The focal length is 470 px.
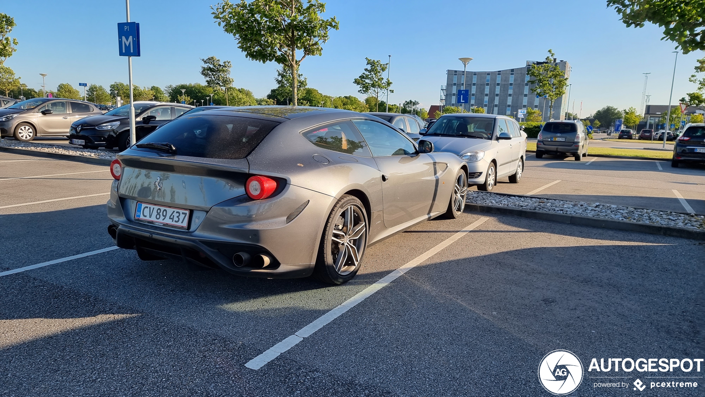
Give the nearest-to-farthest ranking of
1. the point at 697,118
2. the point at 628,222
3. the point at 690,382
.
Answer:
the point at 690,382, the point at 628,222, the point at 697,118

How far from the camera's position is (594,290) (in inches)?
159

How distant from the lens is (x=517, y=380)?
2580 mm

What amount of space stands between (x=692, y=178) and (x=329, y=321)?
47.1 ft

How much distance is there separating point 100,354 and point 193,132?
1.79 meters

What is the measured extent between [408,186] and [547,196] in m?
5.17

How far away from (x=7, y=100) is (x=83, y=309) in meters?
29.1

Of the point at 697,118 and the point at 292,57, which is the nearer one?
the point at 292,57

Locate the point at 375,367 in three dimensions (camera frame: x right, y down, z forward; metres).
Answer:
(0.13, 0.95, 2.65)

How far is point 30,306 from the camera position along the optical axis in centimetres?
330

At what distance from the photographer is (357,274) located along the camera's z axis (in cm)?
429

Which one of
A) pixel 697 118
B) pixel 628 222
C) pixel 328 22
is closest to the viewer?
pixel 628 222

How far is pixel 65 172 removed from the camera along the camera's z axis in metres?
10.1

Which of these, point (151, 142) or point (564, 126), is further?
point (564, 126)

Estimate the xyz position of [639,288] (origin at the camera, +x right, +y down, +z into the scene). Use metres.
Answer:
(2.50, 0.79, 4.12)

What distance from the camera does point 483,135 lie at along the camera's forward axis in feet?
31.7

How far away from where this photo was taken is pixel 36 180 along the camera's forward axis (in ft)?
29.5

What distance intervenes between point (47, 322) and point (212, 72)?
74.0 m

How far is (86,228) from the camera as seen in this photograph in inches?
215

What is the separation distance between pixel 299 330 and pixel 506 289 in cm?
185

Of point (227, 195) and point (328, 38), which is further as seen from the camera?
point (328, 38)

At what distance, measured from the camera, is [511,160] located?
34.2 feet

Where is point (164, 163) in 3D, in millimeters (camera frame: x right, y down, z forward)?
(-1381, -253, 3461)
